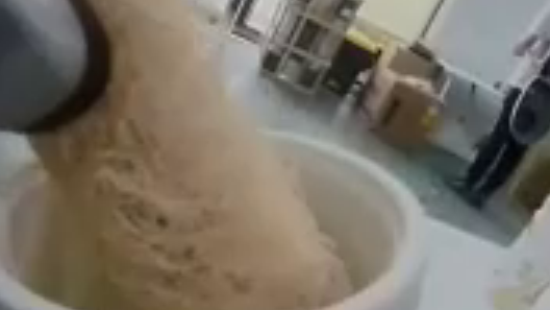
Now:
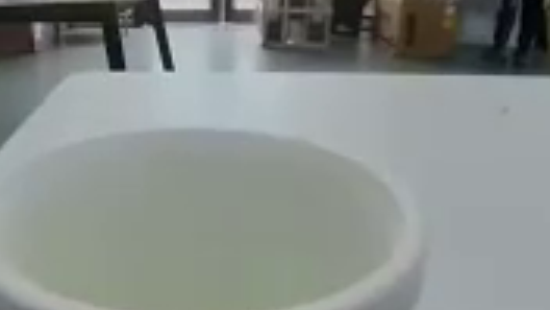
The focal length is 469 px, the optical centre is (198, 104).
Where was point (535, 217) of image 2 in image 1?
hidden
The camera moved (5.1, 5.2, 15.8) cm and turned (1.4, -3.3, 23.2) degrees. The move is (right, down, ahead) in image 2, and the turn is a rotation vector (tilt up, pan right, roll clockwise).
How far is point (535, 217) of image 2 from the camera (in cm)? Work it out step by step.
In image 1: hidden, so can't triangulate
Depth ≈ 20.9 cm
